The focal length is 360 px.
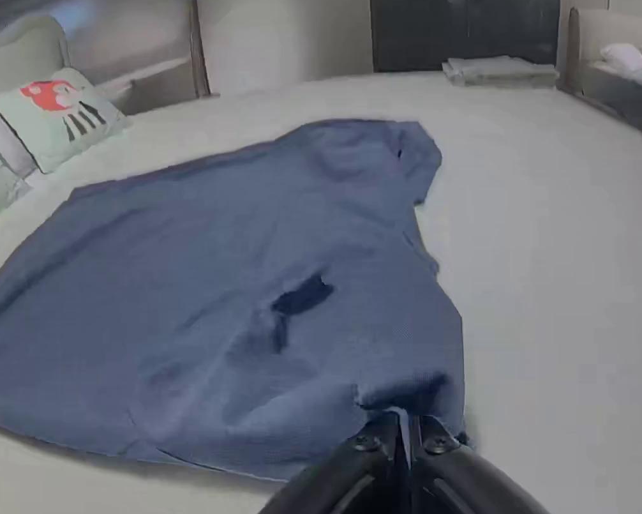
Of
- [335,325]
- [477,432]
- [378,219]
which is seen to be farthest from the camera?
[378,219]

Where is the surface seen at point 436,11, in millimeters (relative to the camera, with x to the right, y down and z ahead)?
(735, -1815, 2173)

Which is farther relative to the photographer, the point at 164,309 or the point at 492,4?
the point at 492,4

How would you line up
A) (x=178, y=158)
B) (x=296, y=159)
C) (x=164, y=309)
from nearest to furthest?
(x=164, y=309), (x=296, y=159), (x=178, y=158)

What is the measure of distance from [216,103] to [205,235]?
0.94 metres

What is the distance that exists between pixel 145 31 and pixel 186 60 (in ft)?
1.59

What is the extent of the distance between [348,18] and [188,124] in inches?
81.69

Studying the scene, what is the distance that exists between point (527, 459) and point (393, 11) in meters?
2.86

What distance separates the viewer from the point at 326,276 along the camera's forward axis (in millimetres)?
247

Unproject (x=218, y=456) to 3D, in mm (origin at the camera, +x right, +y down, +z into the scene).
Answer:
(-51, 89, 148)

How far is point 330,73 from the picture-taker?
8.456 feet

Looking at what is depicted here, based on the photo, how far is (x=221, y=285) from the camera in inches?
10.45

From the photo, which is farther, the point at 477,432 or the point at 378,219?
the point at 378,219

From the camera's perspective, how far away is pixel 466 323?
199mm

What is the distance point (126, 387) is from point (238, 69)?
2946mm

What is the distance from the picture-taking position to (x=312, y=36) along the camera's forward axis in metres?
2.44

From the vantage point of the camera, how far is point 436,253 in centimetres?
25.9

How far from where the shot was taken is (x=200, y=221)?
360 millimetres

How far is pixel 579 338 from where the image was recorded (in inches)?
6.66

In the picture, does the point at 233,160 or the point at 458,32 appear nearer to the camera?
the point at 233,160

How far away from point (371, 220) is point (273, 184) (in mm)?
143

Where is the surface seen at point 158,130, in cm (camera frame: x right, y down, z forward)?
(-46.5, -34.1, 92.6)

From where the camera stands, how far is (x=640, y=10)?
161.5 cm
